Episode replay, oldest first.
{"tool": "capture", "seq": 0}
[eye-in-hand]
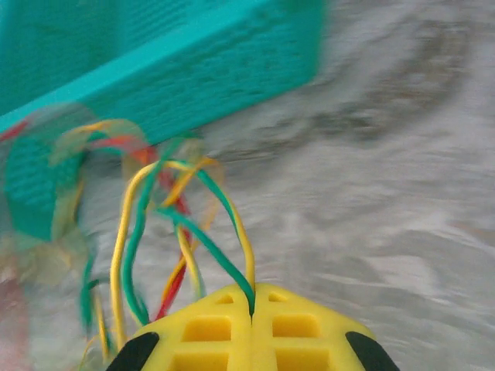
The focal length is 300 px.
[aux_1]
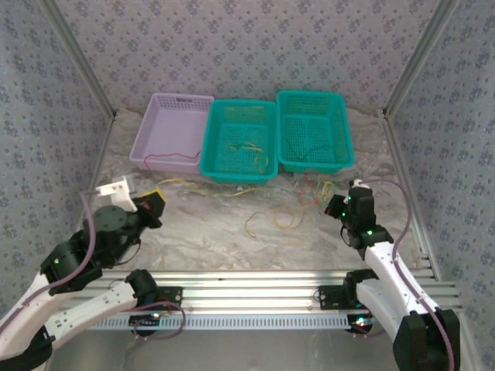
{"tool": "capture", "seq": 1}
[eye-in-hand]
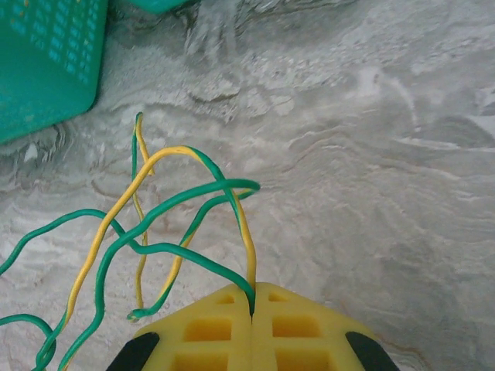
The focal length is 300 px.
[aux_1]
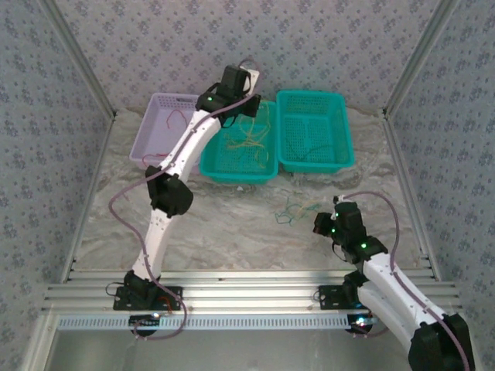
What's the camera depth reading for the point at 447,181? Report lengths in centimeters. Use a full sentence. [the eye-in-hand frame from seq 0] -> The point at 447,181 lies at roughly 17.1 centimeters from the camera.
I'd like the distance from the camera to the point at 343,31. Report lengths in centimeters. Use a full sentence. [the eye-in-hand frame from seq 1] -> The camera sees the point at 343,31 at a depth of 16.6 centimeters.
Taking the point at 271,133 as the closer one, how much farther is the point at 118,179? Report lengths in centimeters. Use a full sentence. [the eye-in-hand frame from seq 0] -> With the point at 271,133 set to zero depth, the point at 118,179 sits at 5.3 centimeters.
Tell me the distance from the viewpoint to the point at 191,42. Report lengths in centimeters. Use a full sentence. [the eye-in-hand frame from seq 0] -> The camera depth at the point at 191,42 is 13.9 centimeters.
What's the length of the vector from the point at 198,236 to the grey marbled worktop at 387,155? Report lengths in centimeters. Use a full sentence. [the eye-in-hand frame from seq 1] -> The vector from the point at 198,236 to the grey marbled worktop at 387,155 has a length of 11.0 centimeters.
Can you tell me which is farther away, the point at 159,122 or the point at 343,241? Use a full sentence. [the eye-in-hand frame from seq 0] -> In terms of distance to the camera, between the point at 159,122 and the point at 343,241 the larger belongs to the point at 159,122.
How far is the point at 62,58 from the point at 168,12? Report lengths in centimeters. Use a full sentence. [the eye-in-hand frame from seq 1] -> The straight-line distance between the point at 62,58 and the point at 168,12 is 8.9 centimeters.
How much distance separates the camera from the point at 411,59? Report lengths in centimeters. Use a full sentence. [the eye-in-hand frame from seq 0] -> Relative to the camera, the point at 411,59 sits at a depth of 20.6 centimeters.
